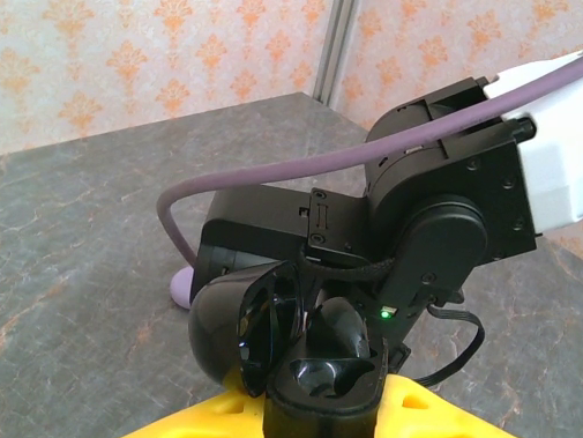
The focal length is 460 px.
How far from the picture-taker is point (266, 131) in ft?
2.53

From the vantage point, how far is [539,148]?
165mm

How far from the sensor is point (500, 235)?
18.7cm

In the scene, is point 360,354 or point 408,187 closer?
point 360,354

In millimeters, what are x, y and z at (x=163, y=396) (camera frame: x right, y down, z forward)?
(-105, 146, 371)

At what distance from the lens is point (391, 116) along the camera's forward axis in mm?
221

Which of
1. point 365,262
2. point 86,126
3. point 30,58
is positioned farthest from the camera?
point 86,126

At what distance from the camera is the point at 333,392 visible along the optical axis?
80 millimetres

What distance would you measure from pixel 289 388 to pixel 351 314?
2.4 cm

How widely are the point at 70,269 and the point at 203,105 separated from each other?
410 mm

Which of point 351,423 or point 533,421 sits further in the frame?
point 533,421

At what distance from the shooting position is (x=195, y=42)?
708mm

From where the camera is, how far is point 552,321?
527mm

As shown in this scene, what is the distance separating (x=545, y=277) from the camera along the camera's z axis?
0.59m

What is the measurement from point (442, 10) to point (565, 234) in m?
0.41

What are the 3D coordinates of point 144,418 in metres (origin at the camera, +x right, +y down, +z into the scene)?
(-0.115, 0.157, 0.354)

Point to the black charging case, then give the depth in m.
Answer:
(320,417), 0.069 m

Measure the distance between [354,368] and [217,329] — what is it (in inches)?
1.11
